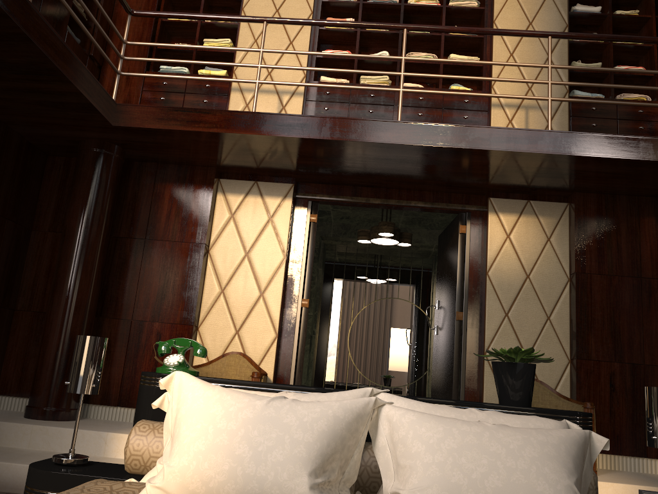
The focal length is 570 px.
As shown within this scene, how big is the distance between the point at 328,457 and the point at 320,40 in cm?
448

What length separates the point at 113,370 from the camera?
4.06 metres

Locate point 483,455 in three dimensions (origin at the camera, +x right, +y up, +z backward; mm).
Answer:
(315, -425, -1162)

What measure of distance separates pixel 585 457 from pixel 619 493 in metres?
2.31

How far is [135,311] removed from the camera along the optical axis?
416 centimetres

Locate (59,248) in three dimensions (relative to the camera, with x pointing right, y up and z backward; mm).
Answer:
(-1873, -11, -3958)

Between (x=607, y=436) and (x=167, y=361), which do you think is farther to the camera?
(x=607, y=436)

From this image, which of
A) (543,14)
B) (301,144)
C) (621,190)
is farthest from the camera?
(543,14)

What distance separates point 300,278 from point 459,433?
10.6ft

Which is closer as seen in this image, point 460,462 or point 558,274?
point 460,462

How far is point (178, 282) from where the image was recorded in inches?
165

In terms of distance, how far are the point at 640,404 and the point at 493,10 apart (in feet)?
10.6

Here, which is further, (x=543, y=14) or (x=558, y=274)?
(x=543, y=14)

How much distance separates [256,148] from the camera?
3.96m

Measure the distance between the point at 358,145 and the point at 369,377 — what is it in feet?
9.79

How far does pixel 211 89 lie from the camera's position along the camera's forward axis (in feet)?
15.5

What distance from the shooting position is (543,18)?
466cm

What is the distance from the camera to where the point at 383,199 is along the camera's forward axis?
4483 millimetres

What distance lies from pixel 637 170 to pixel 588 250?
659mm

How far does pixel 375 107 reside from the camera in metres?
4.62

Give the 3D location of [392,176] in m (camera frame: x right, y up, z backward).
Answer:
(0.48, 0.53, -4.25)

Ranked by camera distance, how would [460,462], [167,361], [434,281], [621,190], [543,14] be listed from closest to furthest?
[460,462], [167,361], [621,190], [543,14], [434,281]

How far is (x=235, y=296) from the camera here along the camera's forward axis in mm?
4243
